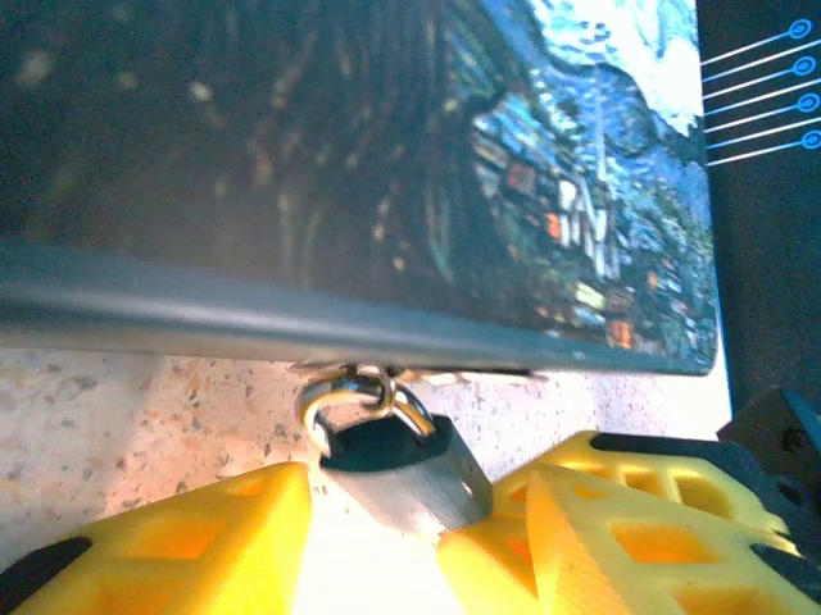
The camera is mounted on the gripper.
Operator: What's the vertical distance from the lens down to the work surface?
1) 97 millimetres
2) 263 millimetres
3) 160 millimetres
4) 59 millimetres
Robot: 1) 97 millimetres
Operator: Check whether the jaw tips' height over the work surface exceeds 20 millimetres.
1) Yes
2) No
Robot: 1) Yes
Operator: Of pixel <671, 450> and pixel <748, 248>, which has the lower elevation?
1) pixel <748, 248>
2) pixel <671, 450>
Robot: 1) pixel <748, 248>
